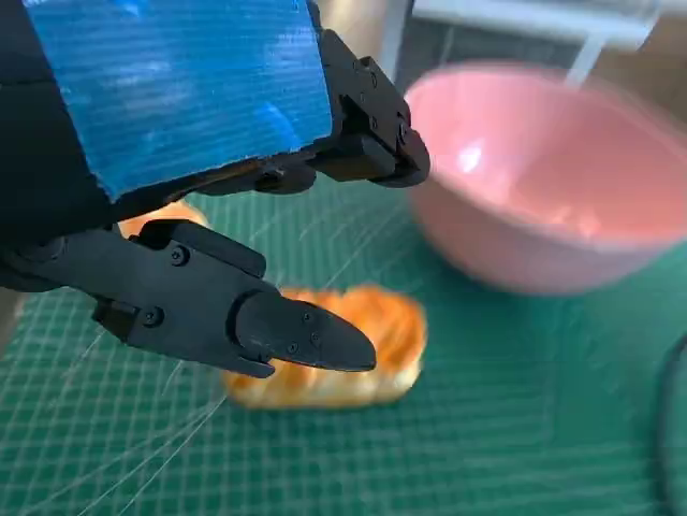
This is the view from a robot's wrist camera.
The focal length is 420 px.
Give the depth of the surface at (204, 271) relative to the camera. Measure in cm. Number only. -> 9.0
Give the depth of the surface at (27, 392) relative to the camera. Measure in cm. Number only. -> 21.6
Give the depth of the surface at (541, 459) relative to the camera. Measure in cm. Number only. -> 21.9
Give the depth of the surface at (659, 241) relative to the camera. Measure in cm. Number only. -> 20.3
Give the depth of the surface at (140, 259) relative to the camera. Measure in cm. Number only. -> 7.8
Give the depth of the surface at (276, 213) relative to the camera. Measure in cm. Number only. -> 32.3
